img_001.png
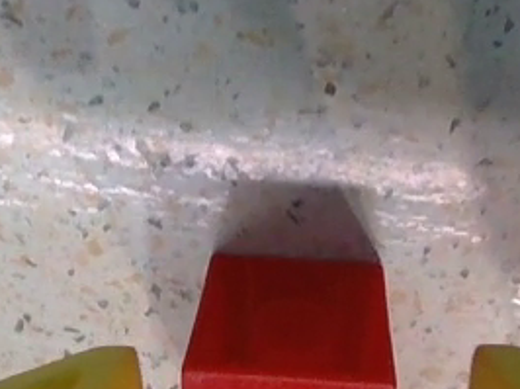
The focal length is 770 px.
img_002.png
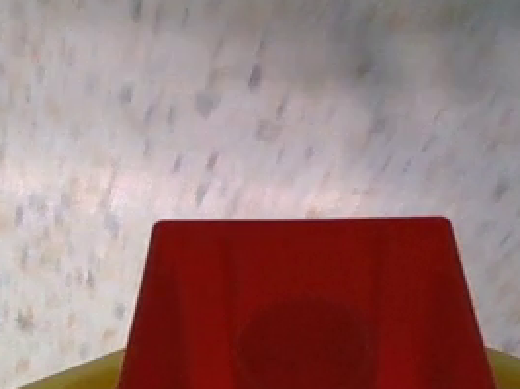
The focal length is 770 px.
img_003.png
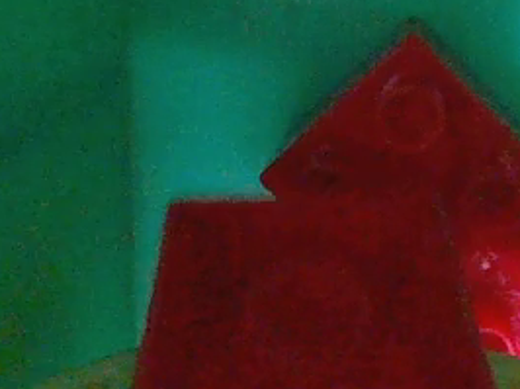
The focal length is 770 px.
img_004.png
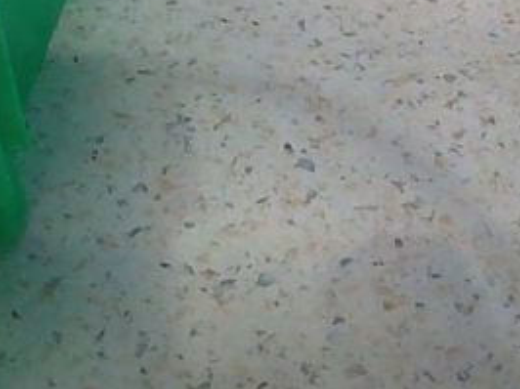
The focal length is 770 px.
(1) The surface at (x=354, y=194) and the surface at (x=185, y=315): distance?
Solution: The distance is about 5.4 cm.
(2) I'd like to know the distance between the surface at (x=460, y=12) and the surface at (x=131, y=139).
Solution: 11.3 cm
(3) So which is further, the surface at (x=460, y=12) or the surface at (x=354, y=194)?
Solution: The surface at (x=460, y=12) is further.
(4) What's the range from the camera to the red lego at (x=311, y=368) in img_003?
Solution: Around 7.1 cm.
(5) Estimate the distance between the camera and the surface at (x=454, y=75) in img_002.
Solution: Depth: 13.2 cm.
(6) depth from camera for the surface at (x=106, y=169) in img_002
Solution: It's about 14.7 cm away.
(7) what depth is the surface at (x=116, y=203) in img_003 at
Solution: Its depth is about 13.3 cm.
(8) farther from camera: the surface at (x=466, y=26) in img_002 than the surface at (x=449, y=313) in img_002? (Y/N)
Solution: Y
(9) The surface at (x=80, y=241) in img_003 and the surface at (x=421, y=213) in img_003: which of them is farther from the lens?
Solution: The surface at (x=80, y=241) in img_003, I'd say.
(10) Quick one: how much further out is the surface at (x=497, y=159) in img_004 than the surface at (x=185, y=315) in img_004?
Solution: The surface at (x=497, y=159) in img_004 sits 2.9 cm further back.
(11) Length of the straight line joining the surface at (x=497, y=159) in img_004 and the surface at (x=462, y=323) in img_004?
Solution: approx 5.1 cm
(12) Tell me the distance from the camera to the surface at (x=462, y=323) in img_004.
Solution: Close to 18.0 cm.
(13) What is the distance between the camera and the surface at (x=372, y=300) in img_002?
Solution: Close to 8.2 cm.
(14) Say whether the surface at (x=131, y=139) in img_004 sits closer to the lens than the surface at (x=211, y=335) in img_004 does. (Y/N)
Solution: N
